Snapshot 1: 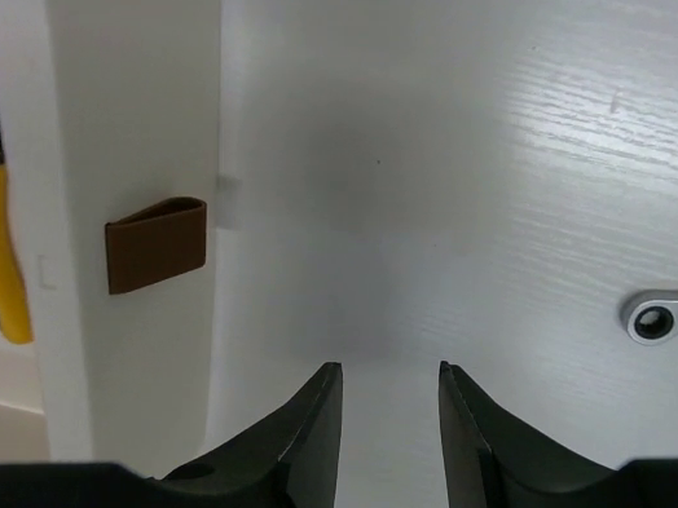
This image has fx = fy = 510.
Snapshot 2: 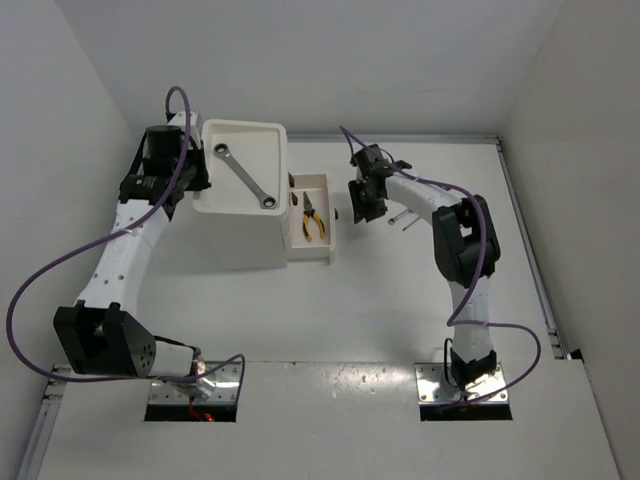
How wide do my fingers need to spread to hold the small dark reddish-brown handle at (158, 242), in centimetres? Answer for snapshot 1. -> 2.0 cm.
